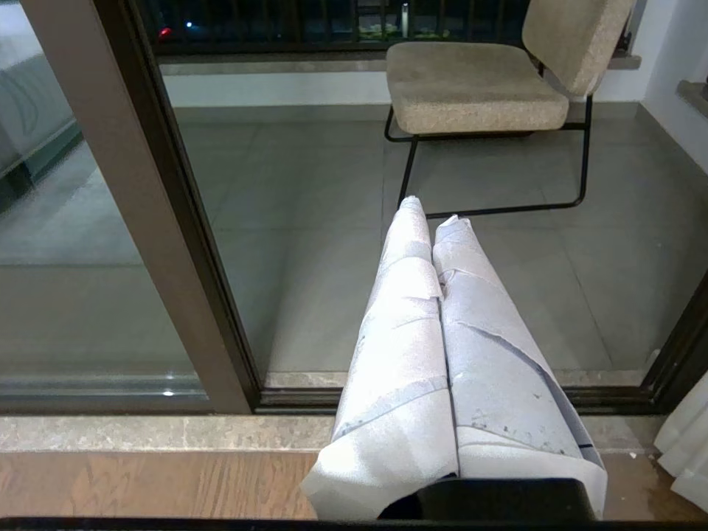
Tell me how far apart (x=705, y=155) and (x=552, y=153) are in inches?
20.84

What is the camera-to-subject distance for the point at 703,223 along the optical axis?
4.940ft

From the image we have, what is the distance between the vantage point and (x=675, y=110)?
181.4cm

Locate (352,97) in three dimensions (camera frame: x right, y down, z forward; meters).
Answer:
(-0.004, -0.772, 2.227)

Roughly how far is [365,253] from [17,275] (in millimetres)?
1058

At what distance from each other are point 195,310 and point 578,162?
156.8cm

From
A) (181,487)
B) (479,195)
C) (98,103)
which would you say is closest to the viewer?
(98,103)

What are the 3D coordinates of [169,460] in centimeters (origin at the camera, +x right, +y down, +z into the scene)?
(-38.5, 41.1, 102.1)

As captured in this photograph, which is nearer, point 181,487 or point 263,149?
point 181,487

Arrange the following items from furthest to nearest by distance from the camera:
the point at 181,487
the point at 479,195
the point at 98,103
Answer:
1. the point at 479,195
2. the point at 181,487
3. the point at 98,103

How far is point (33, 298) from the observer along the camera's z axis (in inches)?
56.90

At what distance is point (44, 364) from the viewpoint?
1.264 m

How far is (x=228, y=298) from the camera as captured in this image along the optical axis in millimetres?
952

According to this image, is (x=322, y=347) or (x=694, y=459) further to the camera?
(x=322, y=347)

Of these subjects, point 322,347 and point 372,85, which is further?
point 372,85

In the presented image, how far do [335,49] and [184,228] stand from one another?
5.481 ft

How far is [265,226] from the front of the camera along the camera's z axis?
5.476ft

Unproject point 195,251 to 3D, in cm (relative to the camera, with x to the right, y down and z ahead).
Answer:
(-25.6, -2.2, 79.2)

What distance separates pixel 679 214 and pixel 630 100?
78.1cm

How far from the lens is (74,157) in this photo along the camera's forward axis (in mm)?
1977

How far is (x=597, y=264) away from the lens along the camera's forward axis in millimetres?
1413

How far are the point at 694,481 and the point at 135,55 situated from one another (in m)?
1.143

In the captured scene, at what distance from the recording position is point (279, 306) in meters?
1.402
